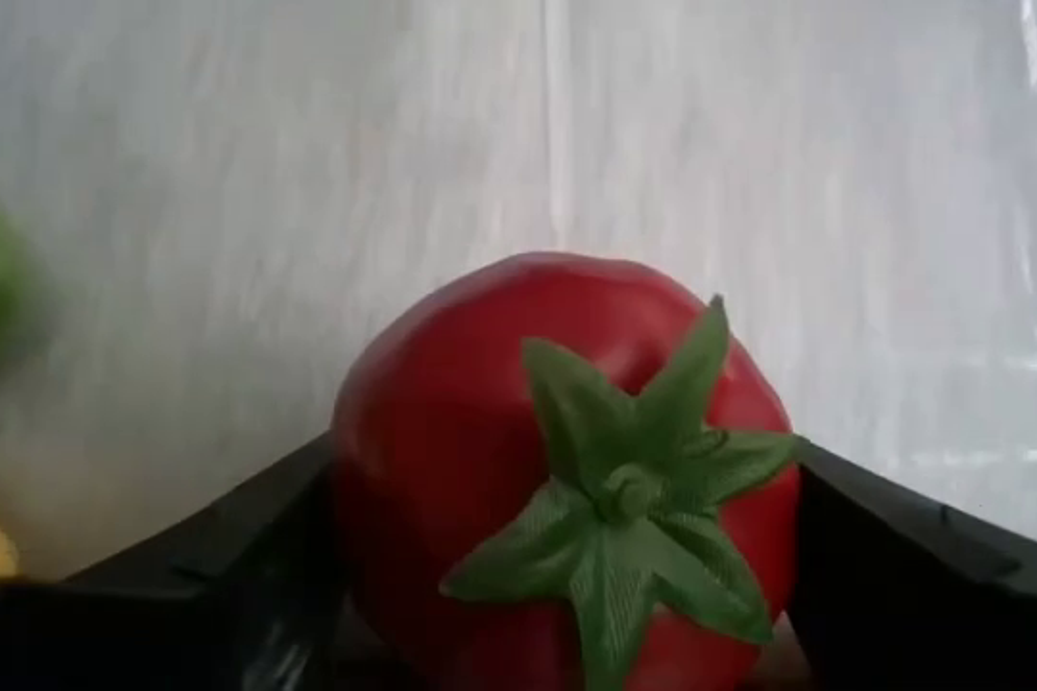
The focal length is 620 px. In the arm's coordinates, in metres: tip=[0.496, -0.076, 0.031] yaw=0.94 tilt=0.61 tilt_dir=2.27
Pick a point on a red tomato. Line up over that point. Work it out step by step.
Red tomato: pixel (569, 482)
Spot straight below the gripper: (553, 456)
Error right in the image ≈ -0.008 m, ignoring height (the point only appears right of the landing spot because of the viewpoint)
Error up in the image ≈ -0.006 m
Image right, in the arm's axes = (cos(yaw), sin(yaw)) = (cos(0.94), sin(0.94)) = (0.590, 0.808)
Image up, in the arm's axes = (-sin(yaw), cos(yaw)) = (-0.808, 0.590)
Move = error right · image right + error up · image up = -0.008 · (0.590, 0.808) + (-0.006) · (-0.808, 0.590) = (0.000, -0.010) m
Goal = tip + move = (0.496, -0.076) + (0.000, -0.010) = (0.496, -0.086) m
Length of the move = √(0.000² + (-0.010)²) = 0.010 m
Already lined up (within 0.02 m)? 0.010 < 0.02, so yes
